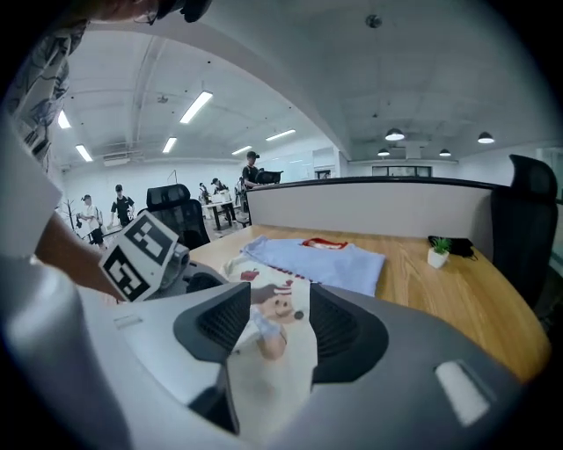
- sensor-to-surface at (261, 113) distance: 3.85 m
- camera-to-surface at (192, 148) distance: 4.77 m
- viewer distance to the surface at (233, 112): 3.48 m
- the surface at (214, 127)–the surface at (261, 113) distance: 1.82 m
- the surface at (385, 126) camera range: 3.53 m
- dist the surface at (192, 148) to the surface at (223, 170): 1.77 m
